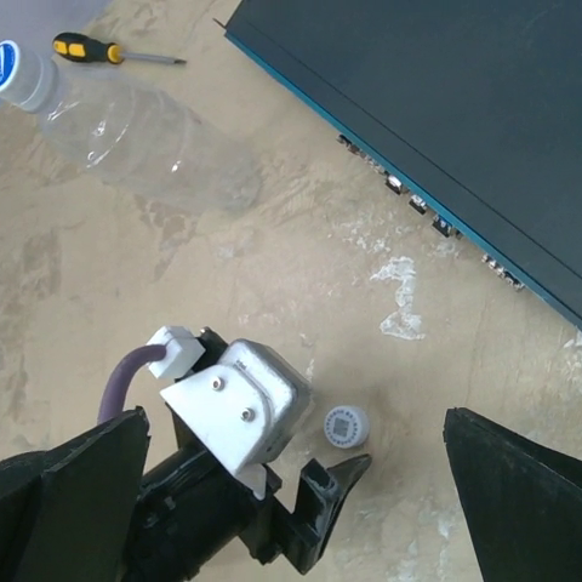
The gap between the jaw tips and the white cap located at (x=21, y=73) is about 24.6 centimeters.
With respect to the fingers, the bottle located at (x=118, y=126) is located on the left.
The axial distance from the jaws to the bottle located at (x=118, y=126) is 22.2 centimeters.
